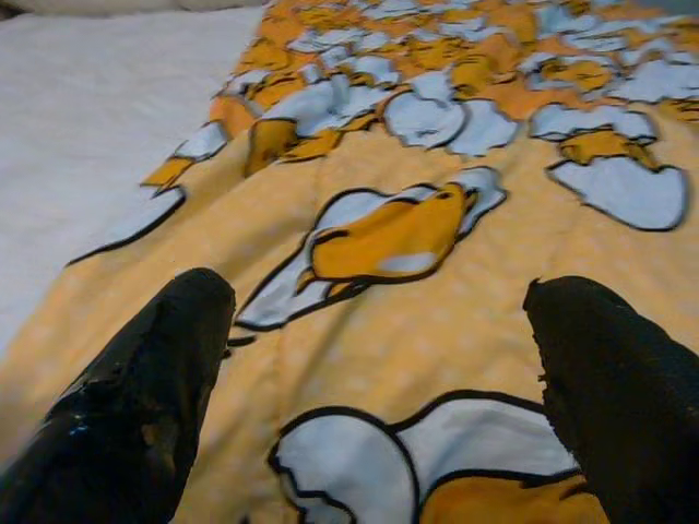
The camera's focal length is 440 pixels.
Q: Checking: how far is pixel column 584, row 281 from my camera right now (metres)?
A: About 0.091 m
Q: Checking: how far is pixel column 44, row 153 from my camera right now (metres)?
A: About 0.540 m
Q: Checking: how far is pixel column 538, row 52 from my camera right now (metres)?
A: About 0.739 m
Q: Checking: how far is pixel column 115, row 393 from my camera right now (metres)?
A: About 0.061 m
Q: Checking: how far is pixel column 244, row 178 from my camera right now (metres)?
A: About 0.440 m
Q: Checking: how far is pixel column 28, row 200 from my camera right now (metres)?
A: About 0.463 m
